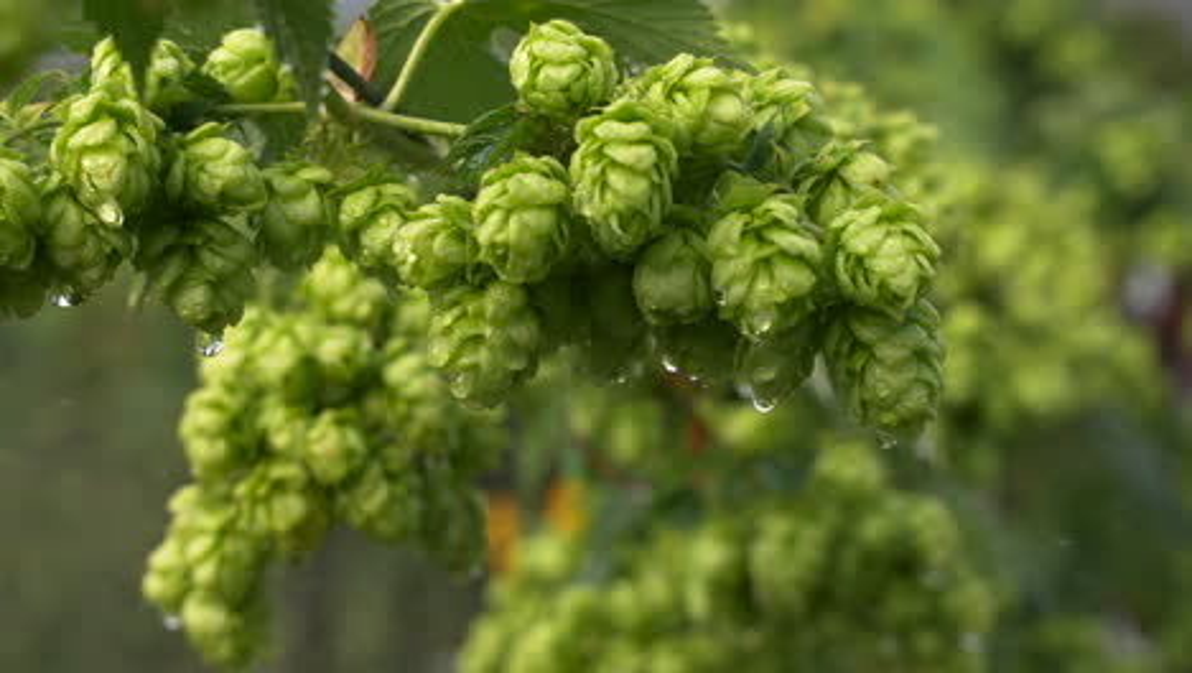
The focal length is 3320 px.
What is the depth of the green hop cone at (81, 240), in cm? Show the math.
Endpoints: (58, 174), (58, 303)
Physical size ≈ 3.0 cm
Size in the image = 303 - 174 = 129 px
Depth = focal length × physical size / size in the image = 3320 × 3.0 / 129 = 77.2 cm
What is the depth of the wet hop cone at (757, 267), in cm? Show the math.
Endpoints: (756, 181), (756, 341)
Physical size ≈ 3.6 cm
Size in the image = 341 - 181 = 160 px
Depth = focal length × physical size / size in the image = 3320 × 3.6 / 160 = 74.7 cm
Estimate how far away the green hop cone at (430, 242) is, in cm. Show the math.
Endpoints: (438, 195), (438, 289)
Physical size ≈ 2.2 cm
Size in the image = 289 - 195 = 94 px
Depth = focal length × physical size / size in the image = 3320 × 2.2 / 94 = 77.7 cm
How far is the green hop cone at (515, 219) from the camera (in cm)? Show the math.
Endpoints: (521, 155), (521, 284)
Physical size ≈ 2.9 cm
Size in the image = 284 - 155 = 129 px
Depth = focal length × physical size / size in the image = 3320 × 2.9 / 129 = 74.6 cm
